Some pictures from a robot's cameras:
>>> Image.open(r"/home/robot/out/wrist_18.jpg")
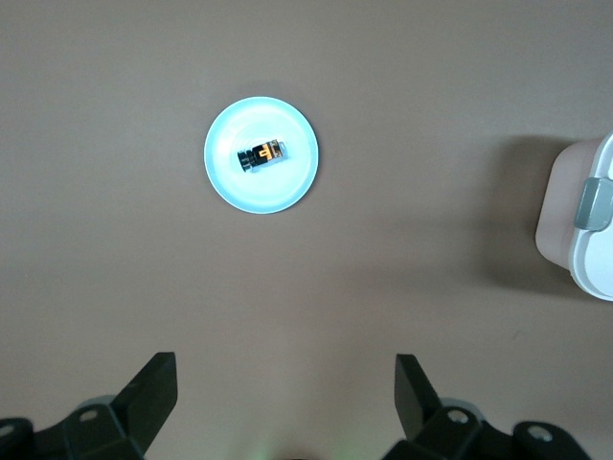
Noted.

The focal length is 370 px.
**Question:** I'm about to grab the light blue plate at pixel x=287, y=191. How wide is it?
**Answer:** 18.5 centimeters

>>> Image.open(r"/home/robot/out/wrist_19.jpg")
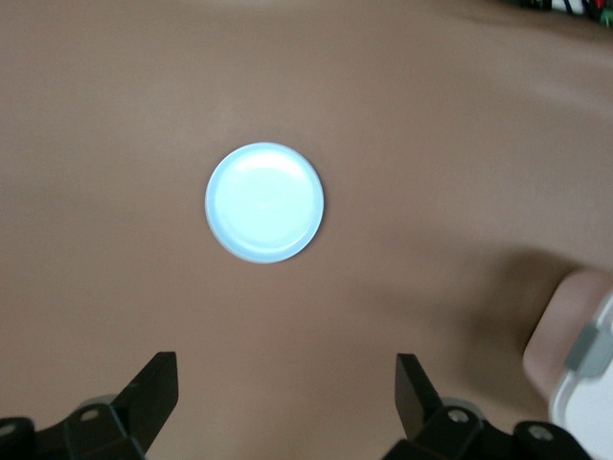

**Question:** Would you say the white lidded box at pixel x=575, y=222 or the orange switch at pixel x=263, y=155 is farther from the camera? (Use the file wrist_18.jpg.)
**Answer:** The orange switch

